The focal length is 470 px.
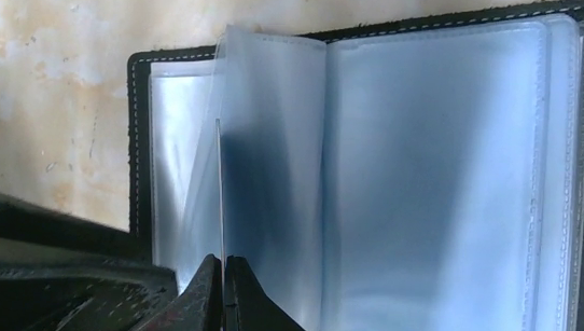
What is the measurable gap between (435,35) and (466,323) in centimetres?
8.4

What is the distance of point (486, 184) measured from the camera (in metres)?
0.137

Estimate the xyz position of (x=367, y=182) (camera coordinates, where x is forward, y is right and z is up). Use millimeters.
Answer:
(149, 23, -6)

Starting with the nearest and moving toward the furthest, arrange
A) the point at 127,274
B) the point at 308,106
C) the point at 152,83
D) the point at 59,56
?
1. the point at 127,274
2. the point at 308,106
3. the point at 152,83
4. the point at 59,56

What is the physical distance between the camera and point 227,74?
0.158 meters

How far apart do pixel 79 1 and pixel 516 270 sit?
0.190 m

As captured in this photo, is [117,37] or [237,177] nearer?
[237,177]

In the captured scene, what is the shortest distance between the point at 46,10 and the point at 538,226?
20.6 cm

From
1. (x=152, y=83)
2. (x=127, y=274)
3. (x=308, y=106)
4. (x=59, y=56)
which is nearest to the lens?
(x=127, y=274)

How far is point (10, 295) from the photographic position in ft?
0.327

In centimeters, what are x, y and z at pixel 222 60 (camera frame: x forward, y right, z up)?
(16.0, -2.4, 3.5)

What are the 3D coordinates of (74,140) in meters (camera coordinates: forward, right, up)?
(0.199, -0.097, 0.011)

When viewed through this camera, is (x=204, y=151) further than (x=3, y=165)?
No

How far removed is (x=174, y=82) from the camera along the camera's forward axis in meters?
0.174

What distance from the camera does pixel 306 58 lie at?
153mm

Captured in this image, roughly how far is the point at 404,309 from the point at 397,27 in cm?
8.6

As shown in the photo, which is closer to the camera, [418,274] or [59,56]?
[418,274]

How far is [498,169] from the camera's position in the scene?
136 mm

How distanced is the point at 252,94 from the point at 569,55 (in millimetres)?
87

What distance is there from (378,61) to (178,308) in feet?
0.310

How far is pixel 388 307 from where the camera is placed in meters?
0.147

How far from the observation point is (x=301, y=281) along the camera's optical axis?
15.5cm

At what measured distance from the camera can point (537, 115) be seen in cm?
13.1
